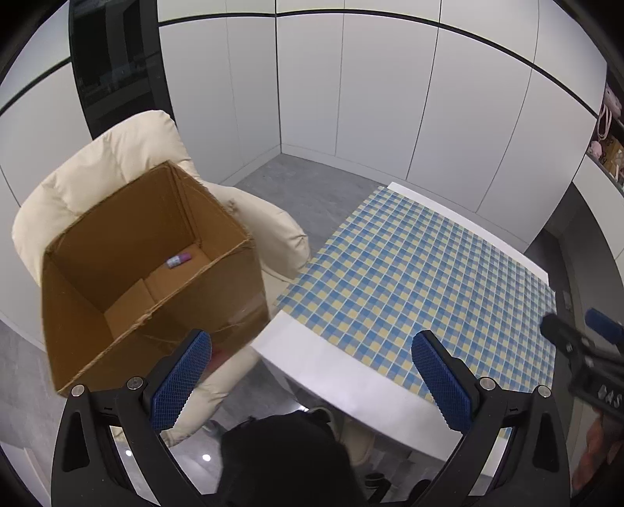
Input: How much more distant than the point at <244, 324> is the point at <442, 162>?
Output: 72.3 centimeters more distance.
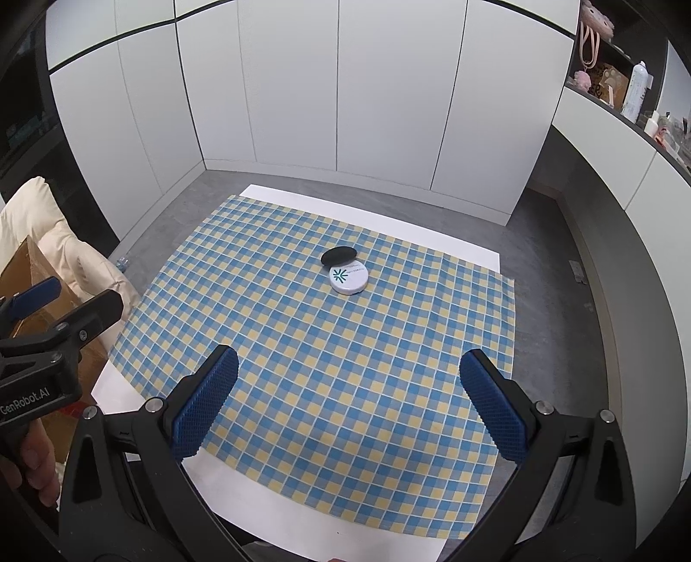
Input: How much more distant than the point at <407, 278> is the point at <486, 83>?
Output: 30.7 centimeters more distance.
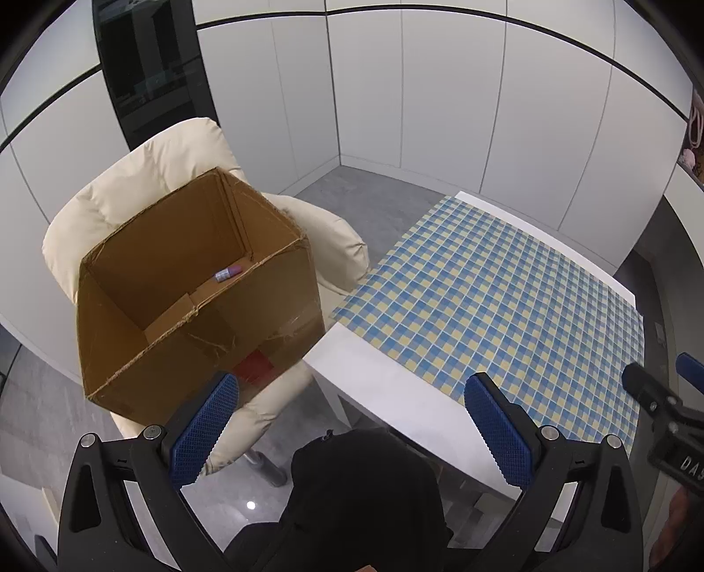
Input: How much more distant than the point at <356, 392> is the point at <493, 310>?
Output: 5.7 centimeters more distance.
